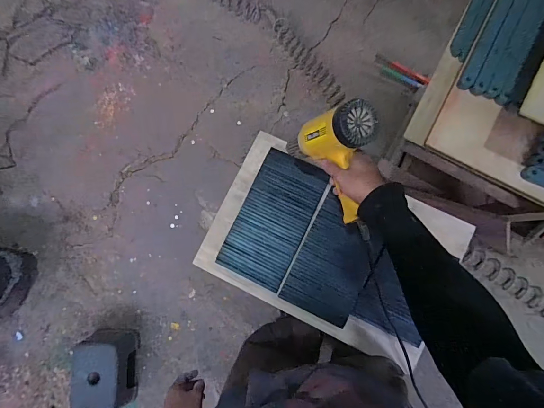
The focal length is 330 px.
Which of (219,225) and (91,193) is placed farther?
(91,193)

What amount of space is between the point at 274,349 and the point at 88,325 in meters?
0.975

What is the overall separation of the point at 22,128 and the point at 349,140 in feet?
5.696

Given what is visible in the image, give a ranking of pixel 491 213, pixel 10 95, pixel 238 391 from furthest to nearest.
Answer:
1. pixel 10 95
2. pixel 491 213
3. pixel 238 391

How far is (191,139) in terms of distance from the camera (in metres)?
1.458

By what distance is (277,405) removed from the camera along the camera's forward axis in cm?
46.3

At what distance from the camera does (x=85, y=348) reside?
1.232 m

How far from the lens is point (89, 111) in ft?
4.987

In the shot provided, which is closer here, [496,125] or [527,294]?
[496,125]

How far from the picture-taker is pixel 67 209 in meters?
1.478

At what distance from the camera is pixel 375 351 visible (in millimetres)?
809

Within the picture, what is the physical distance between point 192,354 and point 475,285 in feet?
4.064

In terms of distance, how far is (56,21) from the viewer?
166.0cm

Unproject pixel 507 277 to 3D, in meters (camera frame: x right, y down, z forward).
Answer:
(0.930, 0.293, 1.339)

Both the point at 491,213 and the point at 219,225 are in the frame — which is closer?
the point at 219,225

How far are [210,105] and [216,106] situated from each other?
3.0cm

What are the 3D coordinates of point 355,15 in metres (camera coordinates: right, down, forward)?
(0.373, -0.849, 1.525)

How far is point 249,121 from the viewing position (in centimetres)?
148.3

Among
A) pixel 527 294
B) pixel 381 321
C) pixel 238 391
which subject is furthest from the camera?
pixel 527 294

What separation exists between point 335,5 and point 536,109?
1.391 m

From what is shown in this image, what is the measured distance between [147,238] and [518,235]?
156.0 cm

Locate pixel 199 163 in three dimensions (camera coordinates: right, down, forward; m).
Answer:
(-0.328, -0.179, 1.460)

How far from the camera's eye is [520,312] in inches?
53.56
